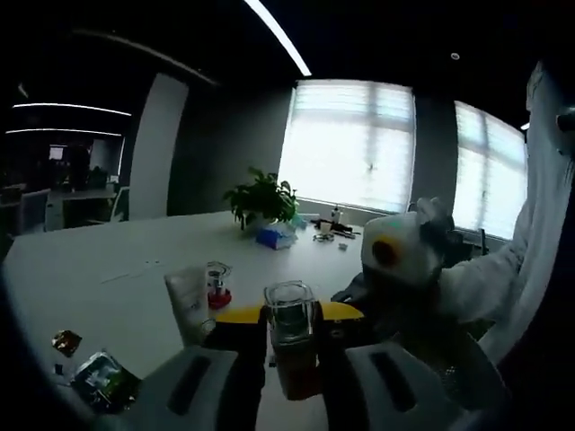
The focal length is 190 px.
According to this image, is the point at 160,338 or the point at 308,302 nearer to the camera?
the point at 308,302

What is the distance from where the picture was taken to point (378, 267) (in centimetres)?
14.8

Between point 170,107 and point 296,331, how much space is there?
337.0 cm

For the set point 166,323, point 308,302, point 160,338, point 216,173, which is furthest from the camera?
point 216,173

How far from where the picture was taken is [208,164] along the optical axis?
302.1 centimetres

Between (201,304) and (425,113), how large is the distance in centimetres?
293.8

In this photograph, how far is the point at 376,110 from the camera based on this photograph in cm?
209.8

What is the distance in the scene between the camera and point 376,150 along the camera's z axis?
2.165m

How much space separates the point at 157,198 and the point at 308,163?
2398 mm

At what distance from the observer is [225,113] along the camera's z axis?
2879 mm

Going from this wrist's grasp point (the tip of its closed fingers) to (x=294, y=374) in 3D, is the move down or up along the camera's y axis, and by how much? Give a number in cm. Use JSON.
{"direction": "down", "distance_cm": 6.5}

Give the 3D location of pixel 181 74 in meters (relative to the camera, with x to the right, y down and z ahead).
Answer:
(-1.804, -2.302, 2.079)

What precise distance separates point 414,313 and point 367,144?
8.128ft

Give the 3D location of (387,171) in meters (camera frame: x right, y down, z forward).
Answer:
(1.221, -0.557, 2.136)

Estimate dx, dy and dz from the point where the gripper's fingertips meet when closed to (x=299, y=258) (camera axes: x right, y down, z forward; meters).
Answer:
(0.038, 0.127, 0.648)

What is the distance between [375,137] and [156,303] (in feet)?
8.547

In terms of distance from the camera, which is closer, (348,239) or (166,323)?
(166,323)

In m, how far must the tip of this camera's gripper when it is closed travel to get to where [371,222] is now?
0.090

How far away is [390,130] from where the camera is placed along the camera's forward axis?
6.777 feet

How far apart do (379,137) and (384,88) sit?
819 mm

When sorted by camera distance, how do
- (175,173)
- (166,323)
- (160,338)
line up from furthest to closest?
(175,173), (166,323), (160,338)

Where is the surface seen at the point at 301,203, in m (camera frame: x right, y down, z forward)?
(0.140, -0.157, 2.530)

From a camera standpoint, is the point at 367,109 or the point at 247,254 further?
the point at 367,109

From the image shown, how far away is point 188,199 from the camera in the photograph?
3225 mm

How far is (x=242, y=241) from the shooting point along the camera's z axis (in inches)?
33.74

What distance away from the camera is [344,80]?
7.206 ft

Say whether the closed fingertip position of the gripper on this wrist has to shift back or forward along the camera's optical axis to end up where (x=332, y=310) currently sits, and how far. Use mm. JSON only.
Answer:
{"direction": "back", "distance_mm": 31}
